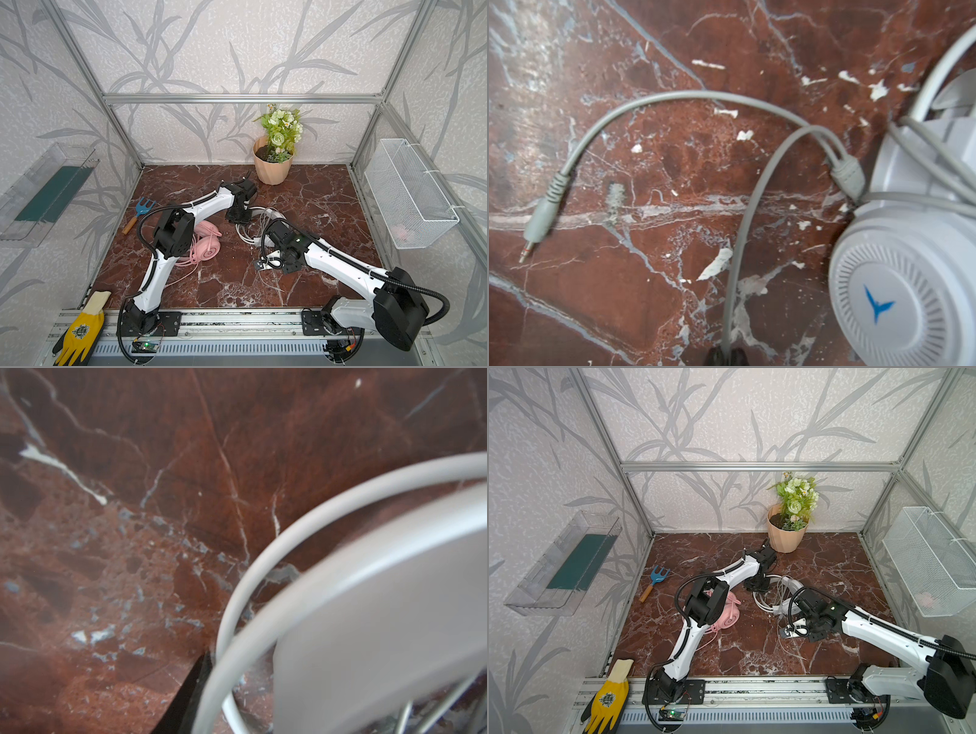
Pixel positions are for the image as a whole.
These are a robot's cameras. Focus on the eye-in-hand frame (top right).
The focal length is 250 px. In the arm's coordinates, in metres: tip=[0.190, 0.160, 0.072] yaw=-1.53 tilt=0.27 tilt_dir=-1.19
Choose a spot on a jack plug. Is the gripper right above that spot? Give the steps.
Jack plug: at (541, 218)
Going straight down, the gripper lands at: (693, 263)
Error right in the picture ~ -0.073 m
Error up in the picture ~ 0.036 m
Picture right, in the arm's axes = (cos(yaw), sin(yaw)) = (cos(-1.53), sin(-1.53)) = (0.041, -0.999)
Picture up, in the arm's axes = (-sin(yaw), cos(yaw)) = (0.999, 0.041)
Move = error right * picture right + error up * picture up = -0.073 * (0.041, -0.999) + 0.036 * (0.999, 0.041) = (0.033, 0.074) m
Target = tip + move = (0.190, 0.160) + (0.033, 0.074) = (0.223, 0.234) m
Distance to move = sqrt(0.033**2 + 0.074**2) = 0.081 m
Lined up (within 0.02 m)? 0.081 >= 0.02, so no
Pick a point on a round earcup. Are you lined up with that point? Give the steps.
Round earcup: at (915, 311)
Going straight down, the gripper lands at: (693, 263)
Error right in the picture ~ 0.085 m
Error up in the picture ~ 0.007 m (as if seen from straight overhead; perspective puts the point's pixel below the landing spot)
Picture right, in the arm's axes = (cos(yaw), sin(yaw)) = (cos(-1.53), sin(-1.53)) = (0.041, -0.999)
Picture up, in the arm's axes = (-sin(yaw), cos(yaw)) = (0.999, 0.041)
Move = error right * picture right + error up * picture up = 0.085 * (0.041, -0.999) + 0.007 * (0.999, 0.041) = (0.010, -0.085) m
Target = tip + move = (0.190, 0.160) + (0.010, -0.085) = (0.200, 0.075) m
Distance to move = sqrt(0.010**2 + (-0.085)**2) = 0.086 m
Lined up (within 0.02 m)? 0.086 >= 0.02, so no
